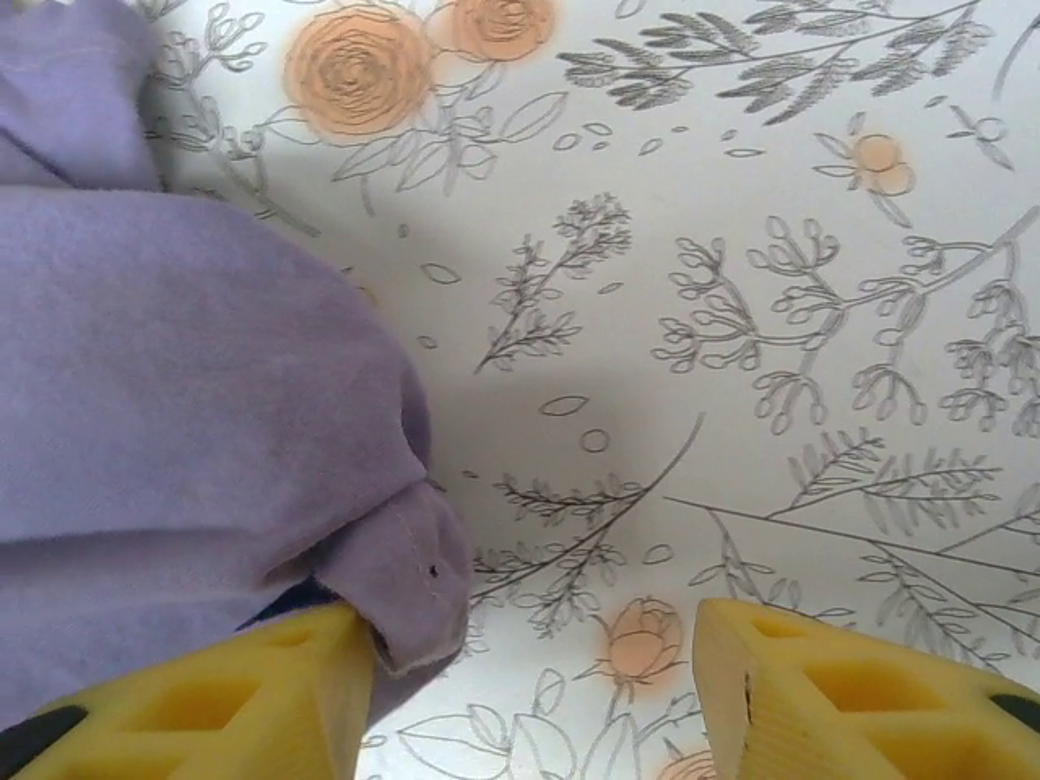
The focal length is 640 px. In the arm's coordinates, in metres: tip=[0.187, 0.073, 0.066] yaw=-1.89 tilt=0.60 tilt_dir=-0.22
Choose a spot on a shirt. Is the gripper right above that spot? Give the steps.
Shirt: pixel (179, 423)
Spot straight below the gripper: (546, 579)
Error right in the image ≈ -0.052 m
Error up in the image ≈ 0.031 m
Image right, in the arm's axes = (cos(yaw), sin(yaw)) = (cos(-1.89), sin(-1.89)) = (-0.314, -0.949)
Image up, in the arm's axes = (-sin(yaw), cos(yaw)) = (0.949, -0.314)
Move = error right × image right + error up × image up = -0.052 × (-0.314, -0.949) + 0.031 × (0.949, -0.314) = (0.046, 0.040) m
New position = tip + move = (0.187, 0.073) + (0.046, 0.040) = (0.233, 0.113) m
Length of the move = √(0.046² + 0.040²) = 0.061 m
Lined up (within 0.02 m)? 0.061 ≥ 0.02, so no
